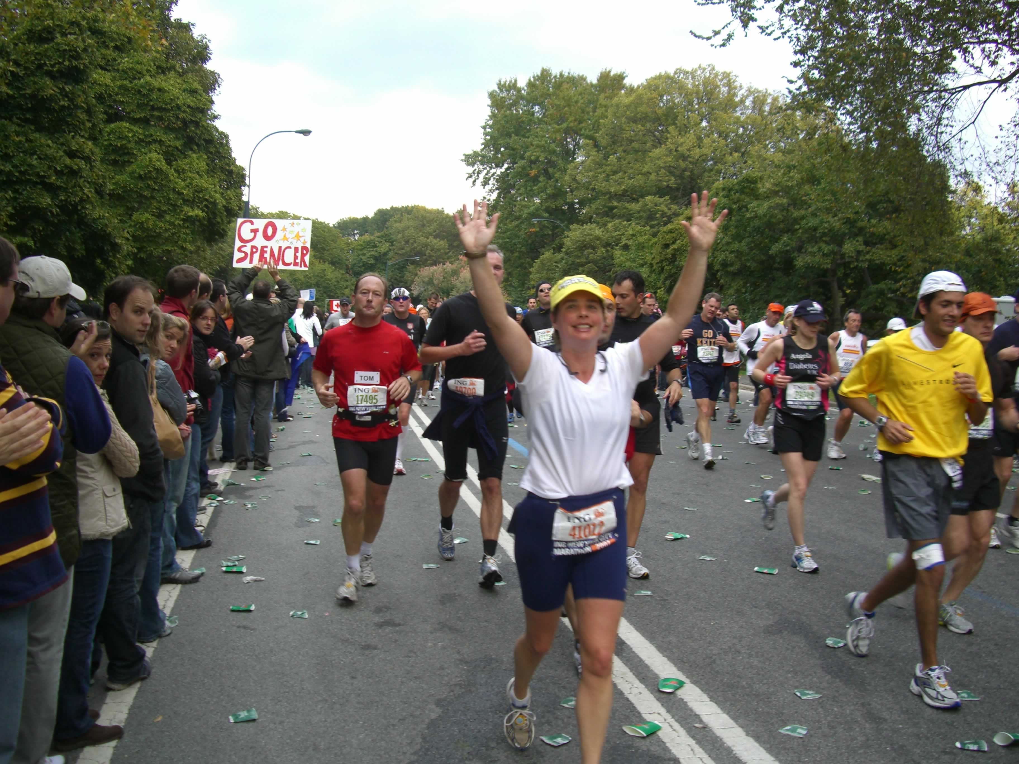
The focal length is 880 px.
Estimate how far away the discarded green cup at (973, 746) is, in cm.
383.0
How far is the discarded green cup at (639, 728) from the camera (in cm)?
401.2
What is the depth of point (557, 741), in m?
3.916
